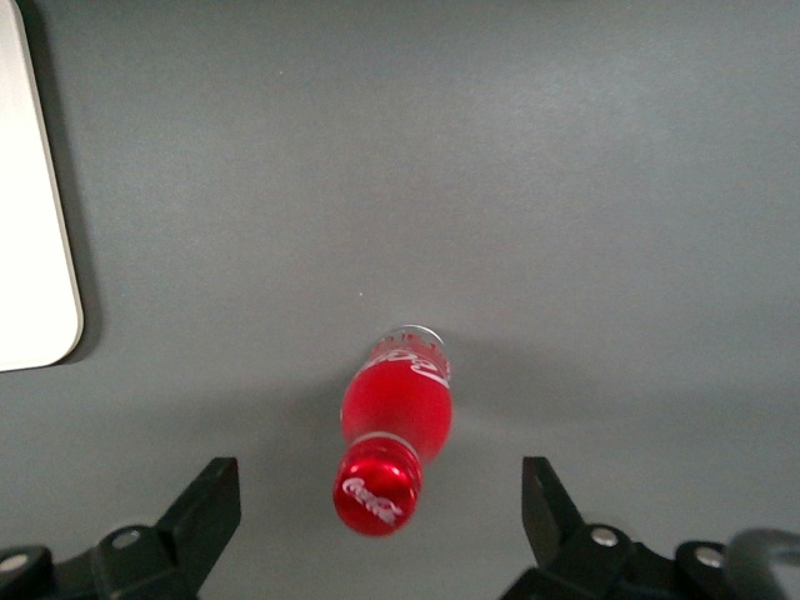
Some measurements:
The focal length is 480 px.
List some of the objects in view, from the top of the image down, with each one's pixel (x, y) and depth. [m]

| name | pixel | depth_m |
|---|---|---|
| white rectangular board | [40, 310] | 0.333 |
| red coca-cola bottle | [396, 409] | 0.193 |

